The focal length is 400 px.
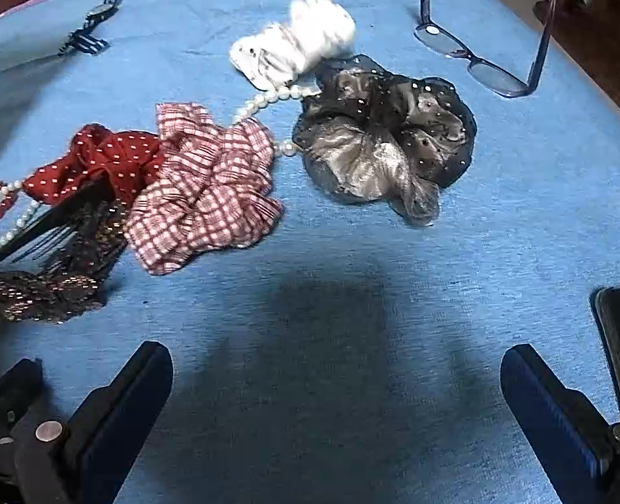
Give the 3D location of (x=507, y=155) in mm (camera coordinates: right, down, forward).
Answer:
(128, -62, 232)

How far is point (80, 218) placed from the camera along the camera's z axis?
0.176 m

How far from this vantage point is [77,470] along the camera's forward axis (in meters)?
0.058

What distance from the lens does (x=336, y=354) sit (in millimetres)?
167

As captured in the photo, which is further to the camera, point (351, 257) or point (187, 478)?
point (351, 257)

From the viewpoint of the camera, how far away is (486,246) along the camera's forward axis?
19.4 cm

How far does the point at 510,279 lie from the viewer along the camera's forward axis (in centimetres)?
18.3

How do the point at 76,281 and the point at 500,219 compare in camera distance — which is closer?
the point at 76,281

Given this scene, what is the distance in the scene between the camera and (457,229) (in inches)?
7.94

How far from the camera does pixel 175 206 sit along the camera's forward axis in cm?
17.8

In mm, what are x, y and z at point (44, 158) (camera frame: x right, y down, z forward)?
(-203, -67, 250)

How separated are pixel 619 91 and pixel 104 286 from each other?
2265 mm

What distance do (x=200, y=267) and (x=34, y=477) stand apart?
5.78 inches

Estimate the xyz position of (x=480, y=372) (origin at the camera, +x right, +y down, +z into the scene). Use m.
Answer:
(0.073, 0.053, 0.158)

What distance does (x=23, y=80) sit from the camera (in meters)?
0.329

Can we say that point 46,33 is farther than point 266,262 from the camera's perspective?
Yes

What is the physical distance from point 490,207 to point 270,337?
139 millimetres

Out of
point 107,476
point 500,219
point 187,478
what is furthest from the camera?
point 500,219

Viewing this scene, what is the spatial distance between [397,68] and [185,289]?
23.6 centimetres

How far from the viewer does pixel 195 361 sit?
167mm

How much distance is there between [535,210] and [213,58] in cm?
27.9

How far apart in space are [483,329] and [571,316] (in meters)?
0.051

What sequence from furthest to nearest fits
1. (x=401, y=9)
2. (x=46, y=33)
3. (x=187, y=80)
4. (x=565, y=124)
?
(x=46, y=33) → (x=401, y=9) → (x=187, y=80) → (x=565, y=124)
